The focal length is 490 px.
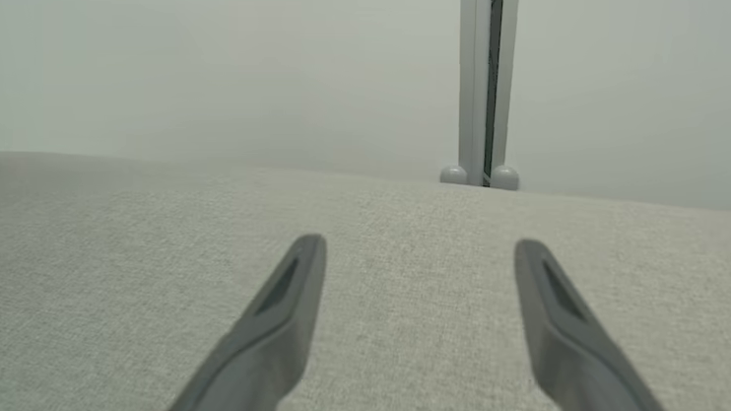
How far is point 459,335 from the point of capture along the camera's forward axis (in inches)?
8.70

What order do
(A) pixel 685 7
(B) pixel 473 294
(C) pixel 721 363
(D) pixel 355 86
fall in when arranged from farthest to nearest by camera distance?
1. (D) pixel 355 86
2. (A) pixel 685 7
3. (B) pixel 473 294
4. (C) pixel 721 363

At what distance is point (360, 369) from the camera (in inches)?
8.29

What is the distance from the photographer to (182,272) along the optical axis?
0.948 feet

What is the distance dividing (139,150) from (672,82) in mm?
828

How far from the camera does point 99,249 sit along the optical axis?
32.2 cm

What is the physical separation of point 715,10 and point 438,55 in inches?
12.40

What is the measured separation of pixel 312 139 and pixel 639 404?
702 millimetres

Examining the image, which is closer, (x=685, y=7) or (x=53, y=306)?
(x=53, y=306)

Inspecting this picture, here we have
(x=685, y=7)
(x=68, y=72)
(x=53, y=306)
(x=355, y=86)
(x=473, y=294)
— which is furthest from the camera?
(x=68, y=72)

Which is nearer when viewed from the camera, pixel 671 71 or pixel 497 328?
pixel 497 328

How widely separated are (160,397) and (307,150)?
22.40 inches

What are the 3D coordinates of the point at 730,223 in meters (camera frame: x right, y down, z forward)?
(0.247, 0.011, 0.296)

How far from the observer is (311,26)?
66.0 cm

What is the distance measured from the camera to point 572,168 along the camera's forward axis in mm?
626

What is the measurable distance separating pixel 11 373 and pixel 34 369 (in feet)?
0.03

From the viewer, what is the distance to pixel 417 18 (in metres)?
0.60

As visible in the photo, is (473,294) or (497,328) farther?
(473,294)

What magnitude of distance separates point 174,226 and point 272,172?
106 millimetres

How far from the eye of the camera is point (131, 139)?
0.88 metres

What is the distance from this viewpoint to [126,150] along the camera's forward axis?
2.946 ft

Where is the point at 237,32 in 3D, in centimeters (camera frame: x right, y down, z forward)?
(-17.4, -24.1, 70.3)

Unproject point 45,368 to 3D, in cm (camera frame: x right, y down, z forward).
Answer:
(-14.5, 7.4, 23.2)
